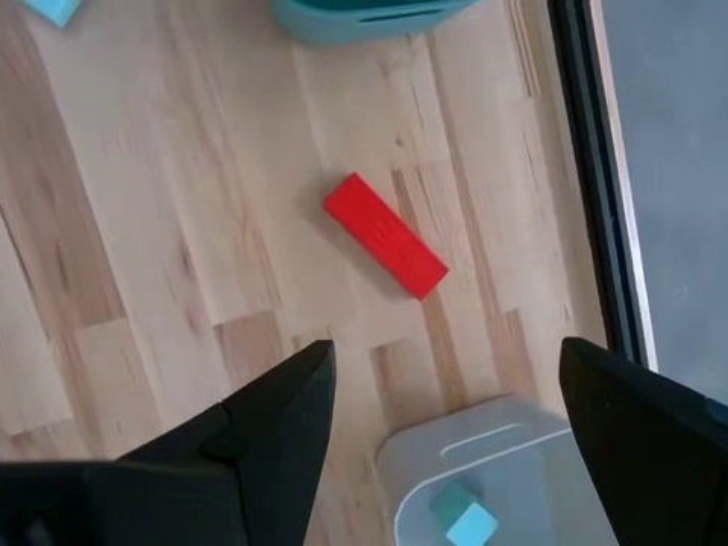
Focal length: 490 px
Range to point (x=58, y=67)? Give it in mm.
287 mm
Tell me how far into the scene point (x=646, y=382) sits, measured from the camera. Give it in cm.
7.7 cm
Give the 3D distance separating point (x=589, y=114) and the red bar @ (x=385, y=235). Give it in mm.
172 mm
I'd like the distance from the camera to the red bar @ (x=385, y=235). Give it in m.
0.317 m
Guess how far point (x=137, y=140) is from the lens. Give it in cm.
29.8 cm
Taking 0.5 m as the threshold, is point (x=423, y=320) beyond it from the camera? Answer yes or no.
no
